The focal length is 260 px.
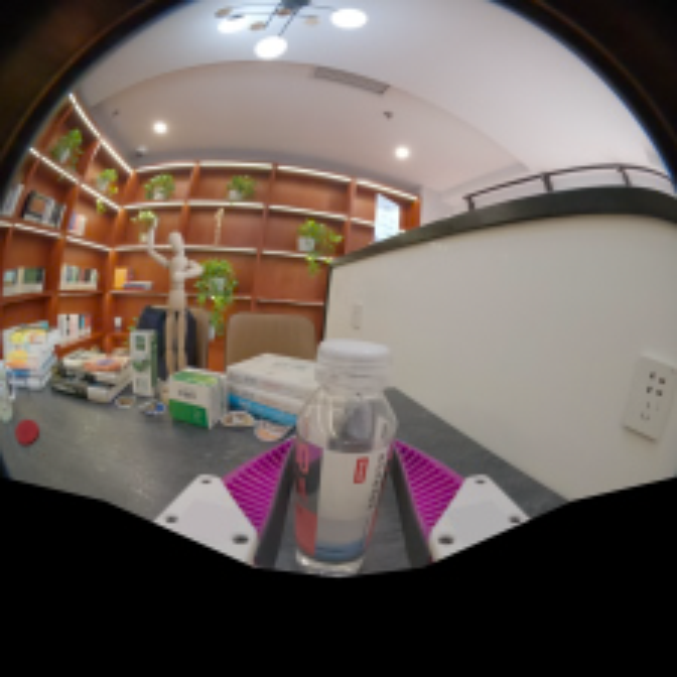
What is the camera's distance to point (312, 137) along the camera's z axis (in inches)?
69.31

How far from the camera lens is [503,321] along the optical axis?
38.5 centimetres

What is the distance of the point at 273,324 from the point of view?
1087 mm

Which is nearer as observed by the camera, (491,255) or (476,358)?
(491,255)

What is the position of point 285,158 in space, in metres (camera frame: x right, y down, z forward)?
(-0.524, -1.713, 2.072)

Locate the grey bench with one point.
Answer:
(107, 454)

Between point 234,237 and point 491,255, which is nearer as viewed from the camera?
point 491,255

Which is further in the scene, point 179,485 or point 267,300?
point 267,300

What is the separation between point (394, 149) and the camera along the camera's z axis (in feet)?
6.022

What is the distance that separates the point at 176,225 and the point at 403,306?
2353mm

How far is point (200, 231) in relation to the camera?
2.081 metres

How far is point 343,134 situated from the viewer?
5.571 feet

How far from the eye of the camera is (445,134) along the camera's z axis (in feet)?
4.819

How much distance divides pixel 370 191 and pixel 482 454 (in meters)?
2.685

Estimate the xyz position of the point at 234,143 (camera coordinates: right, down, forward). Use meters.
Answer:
(-0.962, -1.756, 1.753)

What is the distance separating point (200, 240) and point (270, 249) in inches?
27.32

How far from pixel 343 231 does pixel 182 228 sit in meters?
1.532

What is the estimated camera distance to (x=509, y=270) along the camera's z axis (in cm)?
36.9
